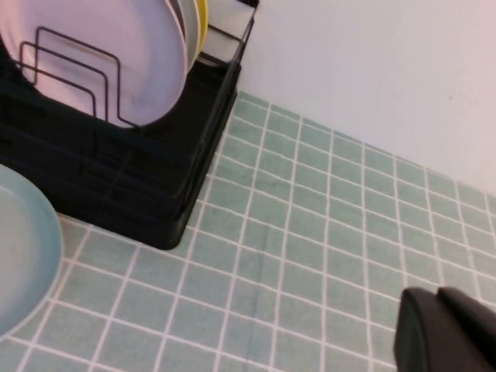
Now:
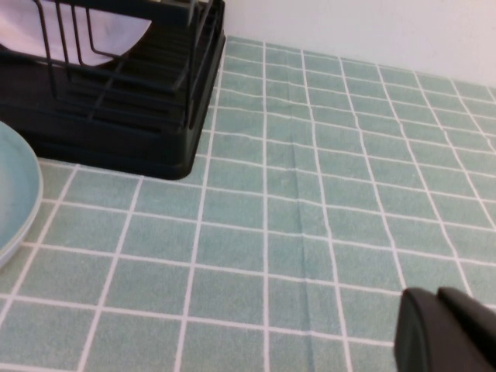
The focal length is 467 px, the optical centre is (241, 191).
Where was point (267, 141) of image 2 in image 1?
[248, 219]
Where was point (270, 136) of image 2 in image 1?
[251, 213]
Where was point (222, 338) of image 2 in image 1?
out of view
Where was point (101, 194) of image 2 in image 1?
[106, 258]
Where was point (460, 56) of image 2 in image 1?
[436, 154]
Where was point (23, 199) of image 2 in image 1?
[47, 261]
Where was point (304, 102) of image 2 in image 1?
[289, 179]
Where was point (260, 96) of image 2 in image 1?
[253, 167]
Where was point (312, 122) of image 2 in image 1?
[289, 204]
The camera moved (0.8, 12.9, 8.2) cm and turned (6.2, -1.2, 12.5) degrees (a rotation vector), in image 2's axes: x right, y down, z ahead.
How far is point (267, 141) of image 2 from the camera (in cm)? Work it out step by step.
Same point in image 1: (248, 219)
Lens distortion: small
With the camera's turn undone = (248, 219) rotated by (-6.2, 1.2, -12.5) degrees = (269, 267)
Disparity in y = 267 − 141 = 126 px
Pixels from centre = 267 − 191 = 76 px
Depth = (focal length × move down − pixels from centre × move ahead) / disparity = (467 × 12.9 − 76 × 8.2) / 126 = (6024.3 − 623.2) / 126 = 5401.1 / 126 = 42.9 cm
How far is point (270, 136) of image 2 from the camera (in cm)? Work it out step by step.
Same point in image 1: (251, 213)
Lens distortion: small
With the camera's turn undone = (251, 213) rotated by (-6.2, 1.2, -12.5) degrees = (271, 260)
Disparity in y = 260 − 136 = 124 px
Pixels from centre = 260 − 191 = 69 px
Depth = (focal length × move down − pixels from centre × move ahead) / disparity = (467 × 12.9 − 69 × 8.2) / 124 = (6024.3 − 565.8) / 124 = 5458.5 / 124 = 44.0 cm
